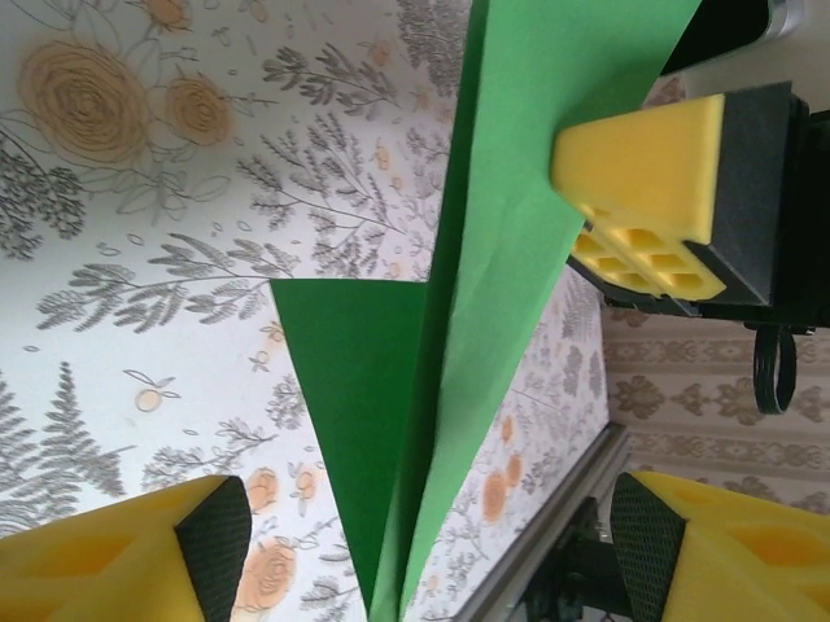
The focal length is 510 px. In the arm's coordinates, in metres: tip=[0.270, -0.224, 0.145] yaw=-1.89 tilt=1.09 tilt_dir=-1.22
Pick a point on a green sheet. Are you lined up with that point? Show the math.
Green sheet: pixel (416, 437)
Spot straight below the gripper: (99, 448)
Offset right in the image ≈ 0.006 m
Offset up in the image ≈ 0.009 m
Image right, in the arm's axes = (cos(yaw), sin(yaw)) = (cos(-1.89), sin(-1.89)) = (-0.314, -0.949)
Image up, in the arm's axes = (-sin(yaw), cos(yaw)) = (0.949, -0.314)
Move = offset right * image right + offset up * image up = 0.006 * (-0.314, -0.949) + 0.009 * (0.949, -0.314) = (0.007, -0.009) m
Goal = tip + move = (0.270, -0.224) + (0.007, -0.009) = (0.277, -0.233) m
Distance to move = sqrt(0.007^2 + (-0.009)^2) = 0.011 m
Lined up (within 0.02 m)? 0.011 < 0.02, so yes
